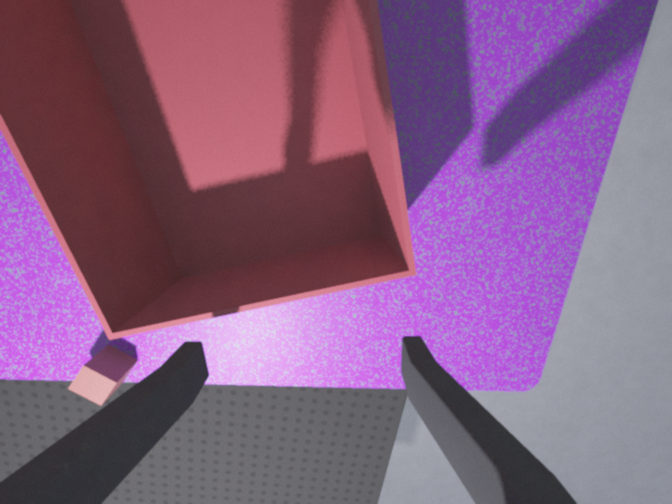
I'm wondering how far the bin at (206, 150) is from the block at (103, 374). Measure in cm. Just about 20.3 centimeters.
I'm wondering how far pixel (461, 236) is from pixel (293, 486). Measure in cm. Just about 32.6 centimeters.
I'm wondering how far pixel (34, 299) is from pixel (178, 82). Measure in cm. Just about 22.3 centimeters.
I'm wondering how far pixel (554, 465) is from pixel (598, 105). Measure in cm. Just about 216.0 centimeters.
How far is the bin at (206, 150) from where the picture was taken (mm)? Somewhere near 216 millimeters.
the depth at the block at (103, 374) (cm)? It's about 24.1 centimeters away.
